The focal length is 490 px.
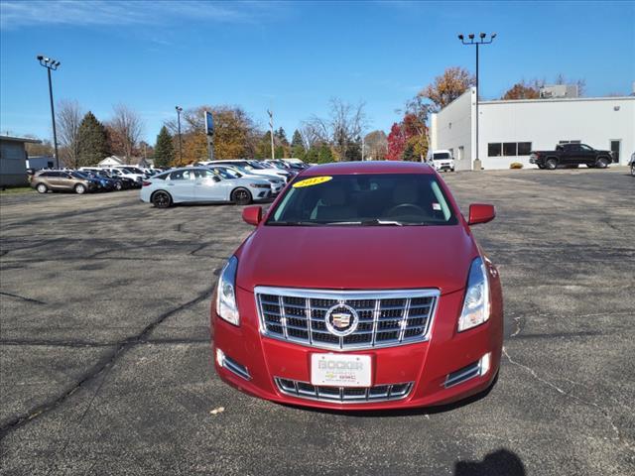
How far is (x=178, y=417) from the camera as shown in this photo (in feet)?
10.2

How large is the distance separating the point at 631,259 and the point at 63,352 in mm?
7380

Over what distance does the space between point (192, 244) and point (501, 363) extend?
6986mm

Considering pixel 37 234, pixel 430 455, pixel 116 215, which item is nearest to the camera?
pixel 430 455

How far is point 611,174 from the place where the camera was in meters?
27.7

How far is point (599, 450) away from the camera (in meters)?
2.66

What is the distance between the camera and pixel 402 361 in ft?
8.68

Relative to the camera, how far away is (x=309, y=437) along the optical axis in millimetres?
2850

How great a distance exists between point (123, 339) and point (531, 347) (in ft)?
11.7

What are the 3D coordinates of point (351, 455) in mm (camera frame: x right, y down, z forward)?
(186, 1186, 2672)

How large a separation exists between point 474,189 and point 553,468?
1892cm

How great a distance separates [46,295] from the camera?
6102 mm

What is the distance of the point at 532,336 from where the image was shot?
4285 mm

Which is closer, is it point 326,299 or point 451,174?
point 326,299

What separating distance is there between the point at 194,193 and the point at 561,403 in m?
15.9

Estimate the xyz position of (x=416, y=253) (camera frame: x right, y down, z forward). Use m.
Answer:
(0.63, 0.10, 3.15)

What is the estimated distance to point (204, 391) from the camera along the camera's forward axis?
11.3 feet

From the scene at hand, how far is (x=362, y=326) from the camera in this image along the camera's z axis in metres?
2.68

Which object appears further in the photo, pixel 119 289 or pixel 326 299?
pixel 119 289

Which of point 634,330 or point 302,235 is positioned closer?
point 302,235

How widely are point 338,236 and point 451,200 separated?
1214 millimetres

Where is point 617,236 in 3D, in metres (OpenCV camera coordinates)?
(5.45, -0.03, 8.91)

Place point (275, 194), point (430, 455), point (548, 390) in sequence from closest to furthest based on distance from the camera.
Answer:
point (430, 455) < point (548, 390) < point (275, 194)
